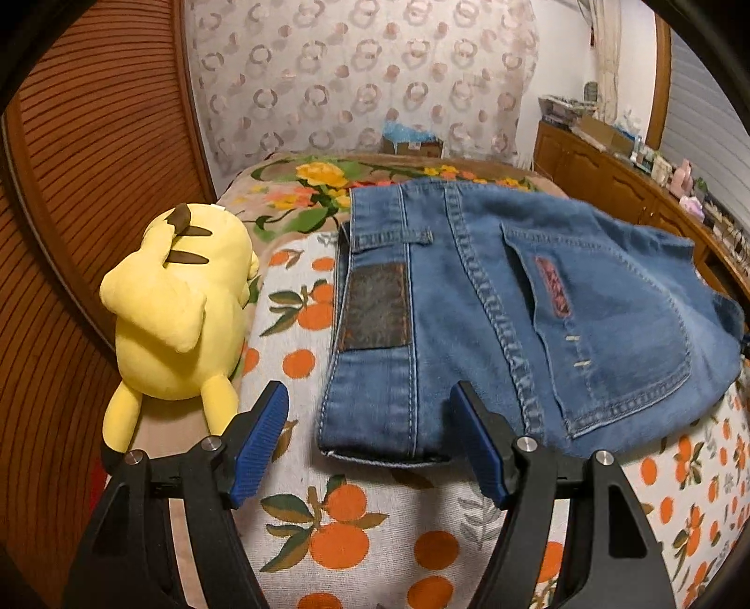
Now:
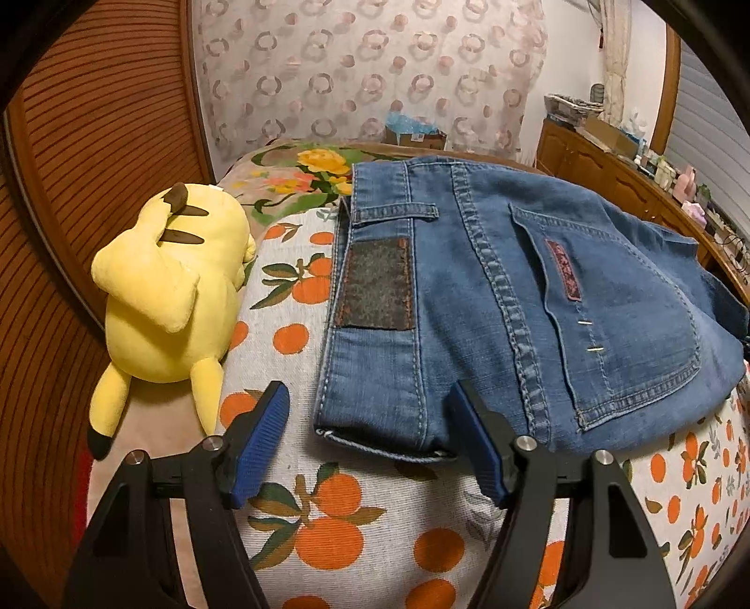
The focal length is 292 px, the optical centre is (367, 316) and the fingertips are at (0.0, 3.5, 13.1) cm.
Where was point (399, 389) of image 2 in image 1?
[390, 405]
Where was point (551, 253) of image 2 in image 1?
[540, 271]
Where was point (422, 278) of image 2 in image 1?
[418, 299]
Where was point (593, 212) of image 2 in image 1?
[584, 225]
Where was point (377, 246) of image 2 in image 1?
[375, 272]
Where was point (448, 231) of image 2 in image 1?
[442, 254]
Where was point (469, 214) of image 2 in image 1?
[461, 238]
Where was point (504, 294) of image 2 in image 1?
[496, 314]
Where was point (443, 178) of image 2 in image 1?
[437, 202]
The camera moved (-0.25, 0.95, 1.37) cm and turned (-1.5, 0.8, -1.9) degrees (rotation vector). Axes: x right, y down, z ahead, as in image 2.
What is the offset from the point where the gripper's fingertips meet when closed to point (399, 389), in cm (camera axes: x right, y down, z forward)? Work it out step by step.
In image 1: (390, 405)
Lens distortion: too large to triangulate
Estimated depth ≈ 11.2 cm
Right of the camera = (x − centre x) × depth ÷ focal length = (399 − 367) × 11.2 ÷ 292 = 1.2 cm
Down from the camera = (y − centre y) × depth ÷ focal length = (389 − 316) × 11.2 ÷ 292 = 2.8 cm
From the fingertips = (right, down, depth) − fingertips = (1.2, 2.8, 11.2) − (0.0, 3.5, 13.1) = (1.2, -0.7, -1.9) cm
Between the fingers? maybe
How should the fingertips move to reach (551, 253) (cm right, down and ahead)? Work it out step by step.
In image 1: (540, 271)
Lens distortion: too large to triangulate
Estimated depth ≈ 15.5 cm
Right of the camera ≈ 11.6 cm
Down from the camera ≈ -4.0 cm
From the fingertips = (right, down, depth) − fingertips = (11.6, -4.0, 15.5) − (0.0, 3.5, 13.1) = (11.6, -7.5, 2.4) cm
Between the fingers? no
